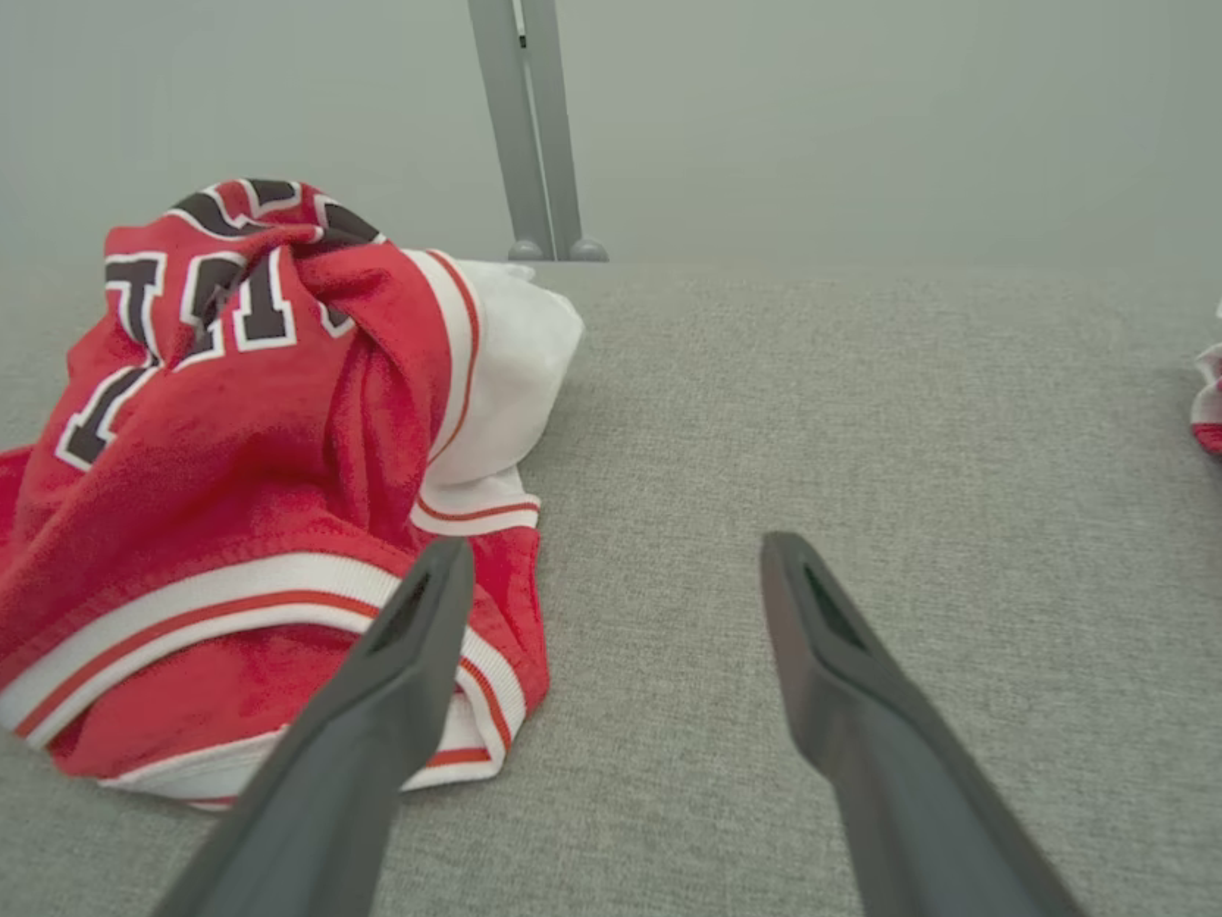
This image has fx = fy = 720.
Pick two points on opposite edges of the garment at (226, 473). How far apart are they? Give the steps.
Physical size ≈ 17.2 cm
Opposite edges: (196, 802), (253, 181)
Size in pixels = √((253 - 196)² + (802 - 181)²) = 624 px
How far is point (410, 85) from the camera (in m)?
0.688
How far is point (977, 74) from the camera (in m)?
0.579
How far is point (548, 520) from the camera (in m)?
0.251
